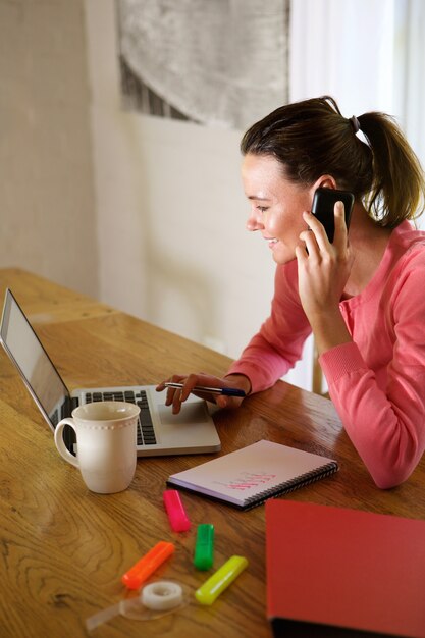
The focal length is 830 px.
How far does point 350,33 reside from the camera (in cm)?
225

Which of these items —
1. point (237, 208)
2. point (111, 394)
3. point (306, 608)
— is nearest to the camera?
point (306, 608)

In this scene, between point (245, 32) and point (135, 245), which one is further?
point (135, 245)

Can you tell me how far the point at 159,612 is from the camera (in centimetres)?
82

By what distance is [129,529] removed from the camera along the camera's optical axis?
982 mm

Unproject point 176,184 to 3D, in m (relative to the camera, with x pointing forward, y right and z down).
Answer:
(3.19, -0.14, -0.51)

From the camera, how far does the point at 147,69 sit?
3188 millimetres

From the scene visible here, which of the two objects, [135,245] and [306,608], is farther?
[135,245]

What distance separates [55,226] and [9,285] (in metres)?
1.41

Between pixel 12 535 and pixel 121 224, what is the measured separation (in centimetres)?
271

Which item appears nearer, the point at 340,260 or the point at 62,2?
the point at 340,260

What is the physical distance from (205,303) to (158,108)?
2.50 feet

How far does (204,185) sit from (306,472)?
2048 mm

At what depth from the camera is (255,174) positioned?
135 cm

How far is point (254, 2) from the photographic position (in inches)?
103

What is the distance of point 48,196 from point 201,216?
0.88m

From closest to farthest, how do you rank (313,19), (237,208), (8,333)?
1. (8,333)
2. (313,19)
3. (237,208)

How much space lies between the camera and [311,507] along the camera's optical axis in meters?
0.98

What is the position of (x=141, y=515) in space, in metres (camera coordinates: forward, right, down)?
(1.02, -0.09, 0.24)

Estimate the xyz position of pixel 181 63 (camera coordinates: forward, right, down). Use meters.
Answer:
(3.00, -0.11, -0.92)

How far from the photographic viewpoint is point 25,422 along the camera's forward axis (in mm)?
1332

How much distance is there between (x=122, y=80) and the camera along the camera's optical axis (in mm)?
3365

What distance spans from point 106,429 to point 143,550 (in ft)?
0.56
